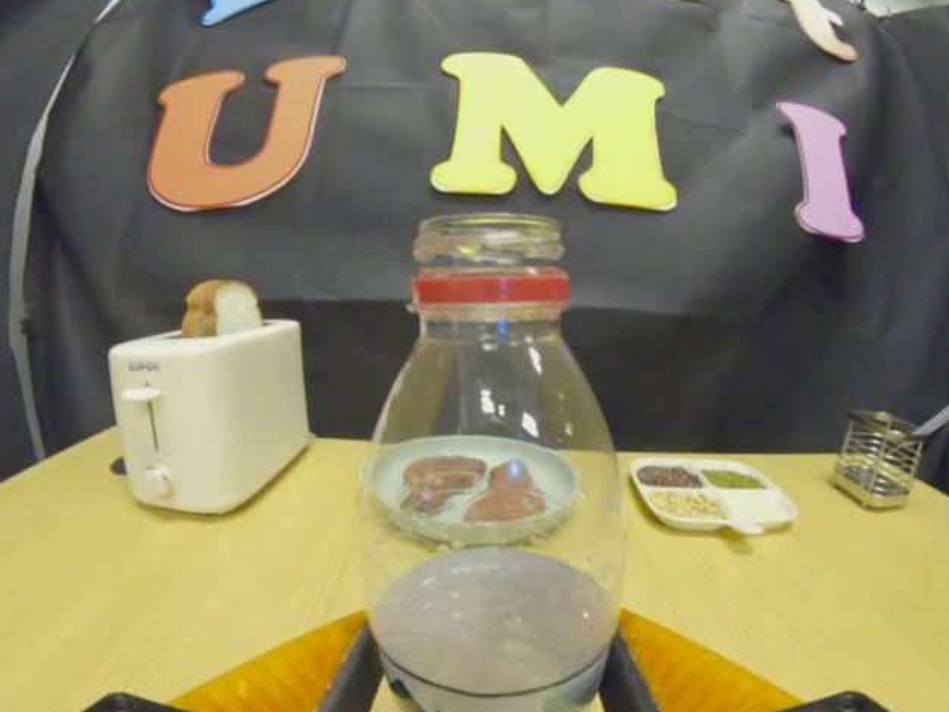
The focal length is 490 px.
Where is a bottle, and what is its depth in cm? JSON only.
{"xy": [496, 534], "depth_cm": 9.3}
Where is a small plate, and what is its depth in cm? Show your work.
Position in the image: (557, 480)
Edges: (367, 490), (576, 490)
Span in the image = 576 - 367 = 209 px
True span ≈ 4.4 cm
Depth = focal length × true span / span in the image = 490 × 4.4 / 209 = 10.3 cm
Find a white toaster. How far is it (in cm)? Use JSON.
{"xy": [206, 390], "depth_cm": 35.3}
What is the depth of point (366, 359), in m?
0.640
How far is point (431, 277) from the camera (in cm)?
9.6
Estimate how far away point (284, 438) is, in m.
0.486
